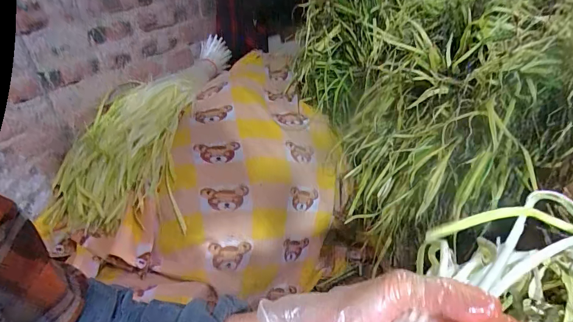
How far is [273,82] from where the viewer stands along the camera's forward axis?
1034 millimetres

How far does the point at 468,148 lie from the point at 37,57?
885 millimetres

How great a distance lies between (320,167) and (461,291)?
78.9 cm

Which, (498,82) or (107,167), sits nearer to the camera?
(498,82)

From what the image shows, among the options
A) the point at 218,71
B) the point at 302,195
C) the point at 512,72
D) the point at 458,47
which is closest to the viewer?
the point at 512,72

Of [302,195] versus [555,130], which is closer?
[555,130]

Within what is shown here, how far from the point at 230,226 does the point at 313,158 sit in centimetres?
28.6

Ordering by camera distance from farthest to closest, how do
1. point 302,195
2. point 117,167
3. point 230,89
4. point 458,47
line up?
point 230,89 → point 302,195 → point 117,167 → point 458,47

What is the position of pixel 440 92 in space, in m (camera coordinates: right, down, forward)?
(0.269, -0.121, 0.639)

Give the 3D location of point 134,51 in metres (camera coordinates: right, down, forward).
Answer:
(-0.393, -0.283, 0.948)

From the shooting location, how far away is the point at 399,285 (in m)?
0.222

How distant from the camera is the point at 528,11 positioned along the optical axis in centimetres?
60.2

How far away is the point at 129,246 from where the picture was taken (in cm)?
73.4

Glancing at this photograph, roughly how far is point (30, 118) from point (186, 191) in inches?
15.55

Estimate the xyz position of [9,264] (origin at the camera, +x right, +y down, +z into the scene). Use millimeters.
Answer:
(-181, 68, 239)

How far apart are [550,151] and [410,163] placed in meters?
0.233

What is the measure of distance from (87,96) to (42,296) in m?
0.743

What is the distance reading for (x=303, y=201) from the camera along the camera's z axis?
852mm

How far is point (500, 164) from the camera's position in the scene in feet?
2.286

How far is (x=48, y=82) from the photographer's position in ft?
2.596

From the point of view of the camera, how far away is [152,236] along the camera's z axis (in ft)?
2.375

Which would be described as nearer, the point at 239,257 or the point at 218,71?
the point at 239,257

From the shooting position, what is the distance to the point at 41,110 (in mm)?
801
